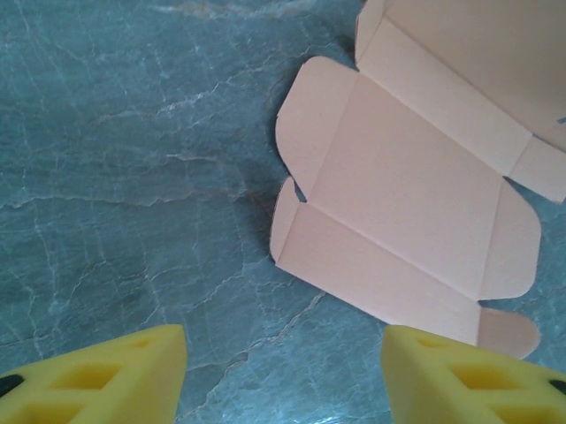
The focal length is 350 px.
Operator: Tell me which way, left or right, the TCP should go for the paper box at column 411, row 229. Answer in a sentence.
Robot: In the photo, the paper box at column 411, row 229 is found to the right of the gripper.
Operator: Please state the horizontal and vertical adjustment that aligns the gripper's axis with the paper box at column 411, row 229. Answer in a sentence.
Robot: In the gripper's frame, pointing the fingers straight at the paper box at column 411, row 229 calls for a shift of 8.1cm to the right and 3.3cm down.
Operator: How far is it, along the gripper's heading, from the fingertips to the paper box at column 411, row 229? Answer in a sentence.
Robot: Along where the gripper points, the separation between its tips and the paper box at column 411, row 229 is 12.6cm.
